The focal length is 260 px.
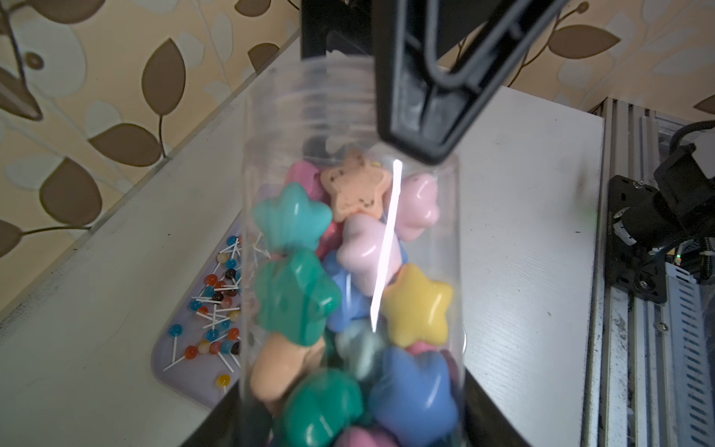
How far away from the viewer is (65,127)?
0.356 metres

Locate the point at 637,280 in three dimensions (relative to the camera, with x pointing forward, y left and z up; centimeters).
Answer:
(34.7, -37.9, -7.2)

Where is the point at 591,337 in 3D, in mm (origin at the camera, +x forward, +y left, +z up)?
(336, -307, -139)

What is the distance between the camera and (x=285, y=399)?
0.196ft

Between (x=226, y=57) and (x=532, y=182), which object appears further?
(x=226, y=57)

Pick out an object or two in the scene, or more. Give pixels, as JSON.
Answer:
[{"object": "pastel star candies", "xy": [294, 302]}, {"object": "clear jar", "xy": [317, 111]}]

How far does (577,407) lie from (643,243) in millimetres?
239

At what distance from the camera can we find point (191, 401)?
0.304 m

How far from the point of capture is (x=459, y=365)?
6.5 centimetres

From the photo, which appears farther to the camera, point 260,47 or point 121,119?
point 260,47

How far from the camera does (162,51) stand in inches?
16.81

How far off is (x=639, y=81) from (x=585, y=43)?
13.1cm

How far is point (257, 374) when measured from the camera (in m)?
0.061

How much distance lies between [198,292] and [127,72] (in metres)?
0.341

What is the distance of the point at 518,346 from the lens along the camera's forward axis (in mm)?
330

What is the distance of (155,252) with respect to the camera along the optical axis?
0.389 meters

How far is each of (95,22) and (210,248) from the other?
322mm

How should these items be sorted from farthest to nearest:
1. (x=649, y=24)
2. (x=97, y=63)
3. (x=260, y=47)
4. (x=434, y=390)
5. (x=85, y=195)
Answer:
(x=260, y=47)
(x=649, y=24)
(x=85, y=195)
(x=97, y=63)
(x=434, y=390)
